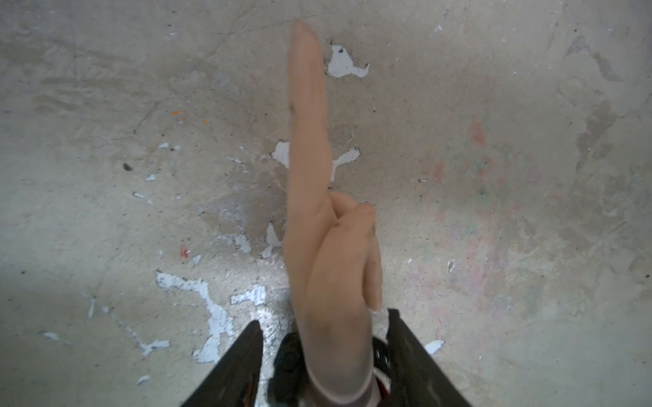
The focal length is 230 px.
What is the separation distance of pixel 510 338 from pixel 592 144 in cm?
19.1

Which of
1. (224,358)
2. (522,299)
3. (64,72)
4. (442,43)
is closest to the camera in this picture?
(224,358)

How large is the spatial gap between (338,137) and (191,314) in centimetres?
14.9

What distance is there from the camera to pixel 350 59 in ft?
0.54

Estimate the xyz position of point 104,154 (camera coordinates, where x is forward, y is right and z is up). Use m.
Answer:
(0.135, -0.130, 0.027)

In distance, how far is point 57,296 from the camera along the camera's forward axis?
133 mm

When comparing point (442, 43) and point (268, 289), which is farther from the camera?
point (442, 43)

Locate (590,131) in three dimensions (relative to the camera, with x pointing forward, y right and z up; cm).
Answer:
(21.9, 25.5, 6.4)

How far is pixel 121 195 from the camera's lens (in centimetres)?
13.8

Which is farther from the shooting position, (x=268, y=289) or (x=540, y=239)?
(x=540, y=239)

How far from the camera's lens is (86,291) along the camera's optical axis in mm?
136

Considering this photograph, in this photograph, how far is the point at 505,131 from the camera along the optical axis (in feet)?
0.65

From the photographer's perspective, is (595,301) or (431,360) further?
(595,301)

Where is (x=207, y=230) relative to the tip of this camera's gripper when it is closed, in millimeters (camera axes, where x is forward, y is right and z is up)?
(54, -77, 34)

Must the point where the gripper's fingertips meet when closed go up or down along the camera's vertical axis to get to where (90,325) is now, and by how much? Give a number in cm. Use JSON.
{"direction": "down", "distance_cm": 1.8}

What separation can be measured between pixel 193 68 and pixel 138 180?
73mm

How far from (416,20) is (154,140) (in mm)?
202

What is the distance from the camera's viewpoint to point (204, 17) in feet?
0.47

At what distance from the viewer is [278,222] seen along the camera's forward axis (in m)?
0.16

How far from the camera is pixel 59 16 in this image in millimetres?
128

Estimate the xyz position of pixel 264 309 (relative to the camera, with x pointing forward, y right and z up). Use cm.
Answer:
(15.9, -4.2, -6.9)

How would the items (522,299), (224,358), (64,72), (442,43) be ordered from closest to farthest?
(224,358), (64,72), (442,43), (522,299)

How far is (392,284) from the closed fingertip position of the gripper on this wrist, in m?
0.10

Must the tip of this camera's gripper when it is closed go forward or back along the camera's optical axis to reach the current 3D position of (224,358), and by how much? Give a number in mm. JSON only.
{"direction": "back", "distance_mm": 23}

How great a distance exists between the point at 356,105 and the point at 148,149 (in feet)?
0.46

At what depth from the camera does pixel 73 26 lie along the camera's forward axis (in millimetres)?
129

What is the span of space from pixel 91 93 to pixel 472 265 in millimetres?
290
